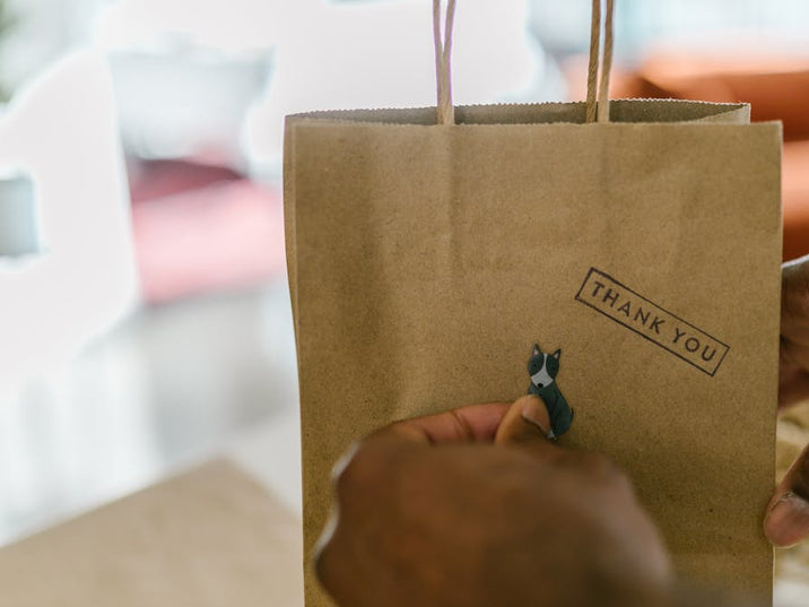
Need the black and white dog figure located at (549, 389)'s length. ~3.8 centimetres
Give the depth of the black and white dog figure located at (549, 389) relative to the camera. ~59.4 centimetres
